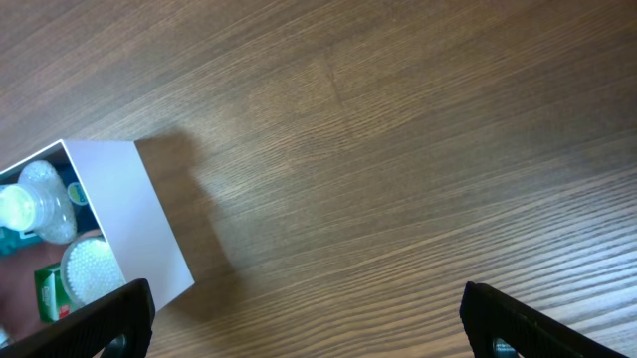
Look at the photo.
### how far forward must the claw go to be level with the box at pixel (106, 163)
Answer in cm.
24.2 centimetres.

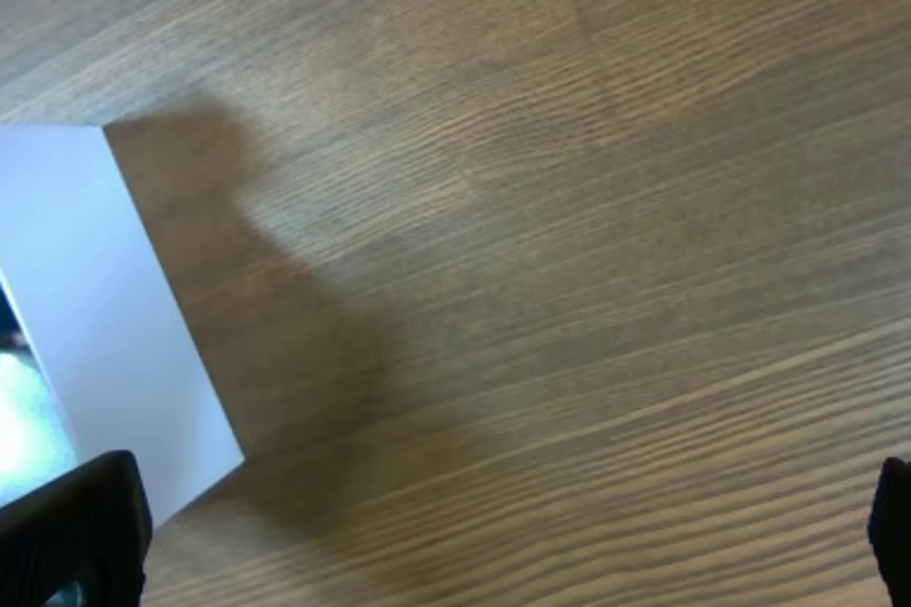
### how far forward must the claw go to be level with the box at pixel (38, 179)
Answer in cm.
24.2 centimetres.

